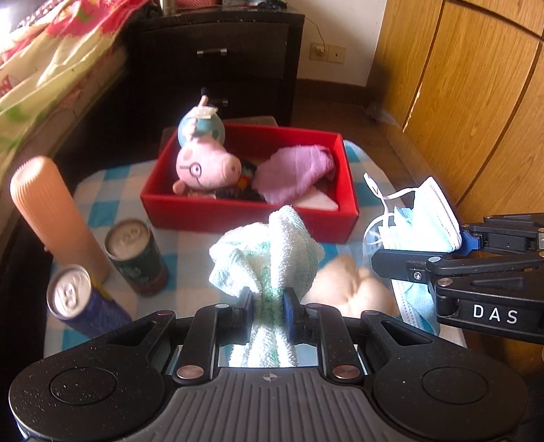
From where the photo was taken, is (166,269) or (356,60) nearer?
(166,269)

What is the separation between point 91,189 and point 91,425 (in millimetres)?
487

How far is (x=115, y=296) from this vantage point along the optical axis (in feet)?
0.96

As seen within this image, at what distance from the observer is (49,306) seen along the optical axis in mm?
165

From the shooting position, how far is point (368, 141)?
1.05m

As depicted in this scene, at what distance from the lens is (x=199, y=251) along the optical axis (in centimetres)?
35.2

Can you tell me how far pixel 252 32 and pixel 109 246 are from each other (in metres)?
0.72

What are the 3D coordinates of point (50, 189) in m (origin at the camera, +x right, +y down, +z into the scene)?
(-0.206, -0.033, 0.182)

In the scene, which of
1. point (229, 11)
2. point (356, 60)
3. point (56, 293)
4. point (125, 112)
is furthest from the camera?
point (356, 60)

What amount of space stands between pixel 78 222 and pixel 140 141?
71.5cm

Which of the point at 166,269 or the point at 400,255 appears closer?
the point at 400,255

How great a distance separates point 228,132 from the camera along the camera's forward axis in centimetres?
44.2

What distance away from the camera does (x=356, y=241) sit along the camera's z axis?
38.1 cm

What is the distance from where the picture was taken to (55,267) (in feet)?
0.98

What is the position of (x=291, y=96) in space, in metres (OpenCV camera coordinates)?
(0.069, -0.432, 0.842)

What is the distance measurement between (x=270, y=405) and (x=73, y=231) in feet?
0.92

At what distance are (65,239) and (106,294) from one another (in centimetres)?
7.8

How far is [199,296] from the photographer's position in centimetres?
30.9

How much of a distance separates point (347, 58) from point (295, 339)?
4.410 feet

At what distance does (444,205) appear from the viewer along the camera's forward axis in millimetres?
144

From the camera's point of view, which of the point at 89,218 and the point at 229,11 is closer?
the point at 89,218

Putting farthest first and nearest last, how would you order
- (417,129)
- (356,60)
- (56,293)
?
1. (356,60)
2. (417,129)
3. (56,293)

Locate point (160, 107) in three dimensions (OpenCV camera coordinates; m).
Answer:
(-0.385, -0.401, 0.807)
